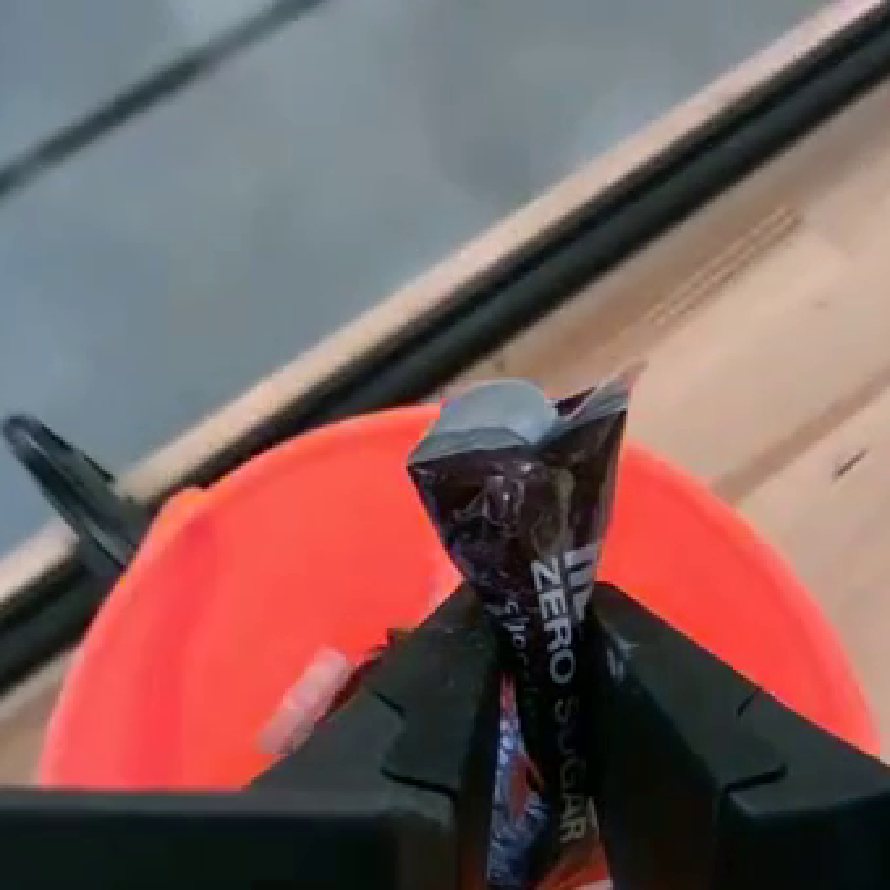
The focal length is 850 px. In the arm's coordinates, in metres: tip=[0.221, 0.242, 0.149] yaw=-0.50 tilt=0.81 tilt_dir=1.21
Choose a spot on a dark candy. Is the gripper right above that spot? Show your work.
Dark candy: at (524, 524)
Spot straight below the gripper: (544, 625)
Offset right in the image ≈ 0.000 m
Offset up in the image ≈ 0.001 m
Image right, in the arm's axes = (cos(yaw), sin(yaw)) = (cos(-0.50), sin(-0.50)) = (0.878, -0.479)
Image up, in the arm's axes = (-sin(yaw), cos(yaw)) = (0.479, 0.878)
Move = offset right × image right + offset up × image up = 0.000 × (0.878, -0.479) + 0.001 × (0.479, 0.878) = (0.000, 0.001) m
Target = tip + move = (0.221, 0.242) + (0.000, 0.001) = (0.221, 0.243) m
Length of the move = √(0.000² + 0.001²) = 0.001 m
Lined up (within 0.02 m)? 0.001 < 0.02, so yes
